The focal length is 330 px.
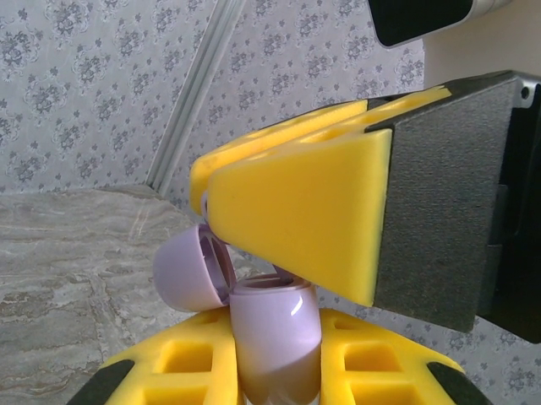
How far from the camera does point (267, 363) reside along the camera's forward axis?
0.066 meters

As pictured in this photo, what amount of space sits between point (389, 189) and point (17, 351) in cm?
42.3

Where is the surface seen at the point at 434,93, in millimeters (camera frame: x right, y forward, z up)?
(39, 81, 27)

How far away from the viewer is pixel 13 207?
51.5cm

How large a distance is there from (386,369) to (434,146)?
0.046 m

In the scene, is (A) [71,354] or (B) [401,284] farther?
(A) [71,354]

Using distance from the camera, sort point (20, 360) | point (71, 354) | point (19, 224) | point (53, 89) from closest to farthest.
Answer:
point (20, 360) < point (71, 354) < point (19, 224) < point (53, 89)

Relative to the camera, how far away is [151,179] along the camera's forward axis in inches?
33.54

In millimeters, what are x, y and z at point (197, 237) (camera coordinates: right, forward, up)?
(-17, 73, -8)

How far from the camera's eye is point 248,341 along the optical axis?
0.067 meters

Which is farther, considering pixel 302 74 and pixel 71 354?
pixel 302 74

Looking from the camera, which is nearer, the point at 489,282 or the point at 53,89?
the point at 489,282

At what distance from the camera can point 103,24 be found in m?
0.544

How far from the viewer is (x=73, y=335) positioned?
378 mm

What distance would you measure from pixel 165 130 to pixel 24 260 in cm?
45.5

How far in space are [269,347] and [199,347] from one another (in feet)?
0.049

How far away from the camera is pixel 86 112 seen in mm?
604

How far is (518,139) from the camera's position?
3.29 inches

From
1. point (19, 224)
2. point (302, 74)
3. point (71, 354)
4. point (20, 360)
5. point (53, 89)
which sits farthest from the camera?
point (302, 74)

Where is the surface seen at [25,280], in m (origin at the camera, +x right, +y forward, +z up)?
(-0.313, 0.412, -0.098)

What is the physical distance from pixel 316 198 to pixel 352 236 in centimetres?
1.0

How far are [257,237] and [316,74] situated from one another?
26.98 inches

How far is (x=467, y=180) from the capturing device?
0.227 ft
